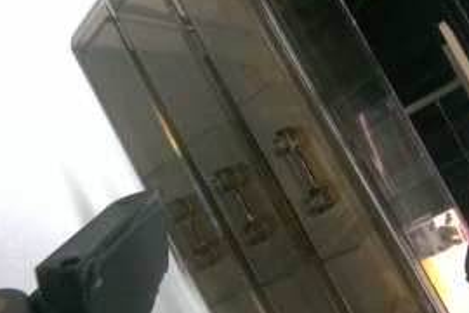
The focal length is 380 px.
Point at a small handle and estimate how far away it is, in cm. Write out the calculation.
Position in the image: (318, 200)
Edge pixels: (280, 131), (323, 211)
Apparent size = √((323 - 280)² + (211 - 131)²) = 91 px
True size ≈ 3.5 cm
Distance = focal length · true size / apparent size = 380 · 3.5 / 91 = 14.6 cm
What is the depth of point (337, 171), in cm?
14.3
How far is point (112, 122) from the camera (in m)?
0.191
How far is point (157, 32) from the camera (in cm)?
16.6
